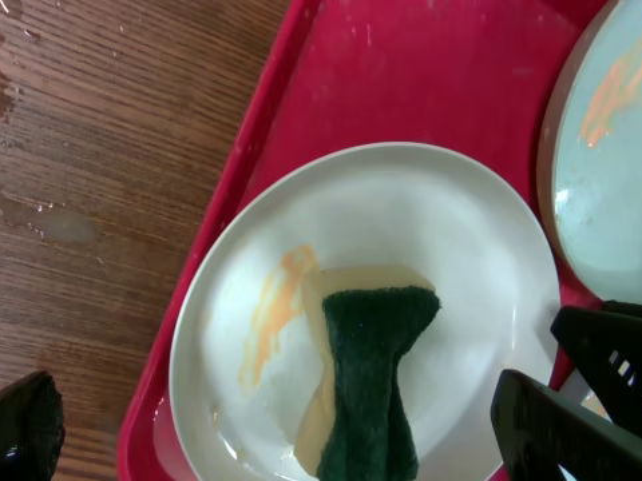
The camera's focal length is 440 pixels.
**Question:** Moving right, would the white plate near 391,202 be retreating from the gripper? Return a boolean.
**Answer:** true

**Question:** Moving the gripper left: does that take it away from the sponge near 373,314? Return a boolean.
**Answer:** true

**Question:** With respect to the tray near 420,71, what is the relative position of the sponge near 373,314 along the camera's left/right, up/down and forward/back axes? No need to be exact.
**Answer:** 20 mm to the left; 109 mm down; 5 mm forward

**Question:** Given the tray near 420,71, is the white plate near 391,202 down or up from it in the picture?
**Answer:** down

